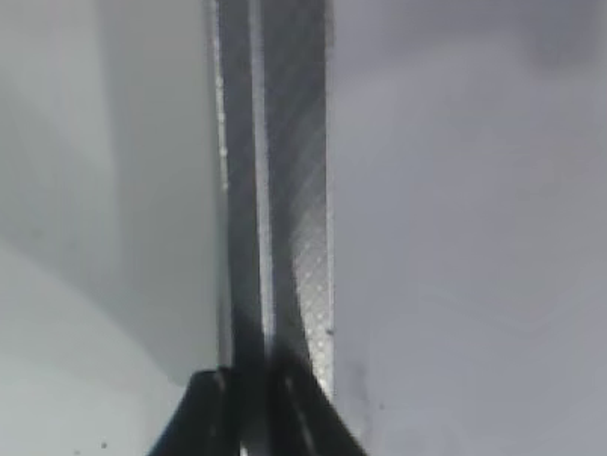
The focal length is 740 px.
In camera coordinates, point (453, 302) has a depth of 11.8 cm.
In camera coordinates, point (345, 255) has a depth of 11.4 cm.
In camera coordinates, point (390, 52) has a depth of 10.5 cm.
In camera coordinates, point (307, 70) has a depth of 10.5 cm.
